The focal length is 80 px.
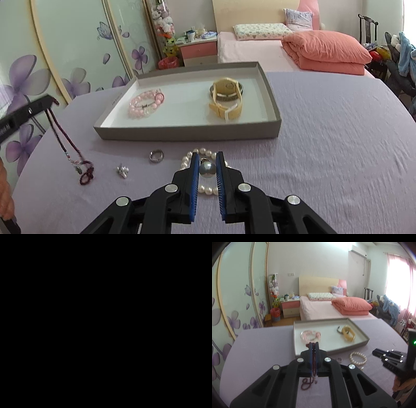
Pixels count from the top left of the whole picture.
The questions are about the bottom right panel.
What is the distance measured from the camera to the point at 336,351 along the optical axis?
260 mm

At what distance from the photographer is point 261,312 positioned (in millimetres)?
1399

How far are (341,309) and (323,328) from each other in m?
1.032

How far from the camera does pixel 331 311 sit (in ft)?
4.404

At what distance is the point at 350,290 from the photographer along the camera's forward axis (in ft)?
7.660

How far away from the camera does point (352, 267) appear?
187.1 cm

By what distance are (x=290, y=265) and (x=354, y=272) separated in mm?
2105

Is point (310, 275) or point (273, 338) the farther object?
point (310, 275)

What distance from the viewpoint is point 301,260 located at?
1531 mm

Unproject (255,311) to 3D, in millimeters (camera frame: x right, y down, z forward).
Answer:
(-1076, -257, 1136)

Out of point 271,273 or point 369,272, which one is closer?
point 271,273

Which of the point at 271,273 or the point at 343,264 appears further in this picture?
the point at 343,264

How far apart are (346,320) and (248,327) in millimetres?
1258

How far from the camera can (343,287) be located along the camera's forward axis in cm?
214.3

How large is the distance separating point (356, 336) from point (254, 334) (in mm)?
546

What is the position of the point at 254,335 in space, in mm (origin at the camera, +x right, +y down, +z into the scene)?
(-314, 55, 328)

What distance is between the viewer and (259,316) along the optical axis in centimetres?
124.6
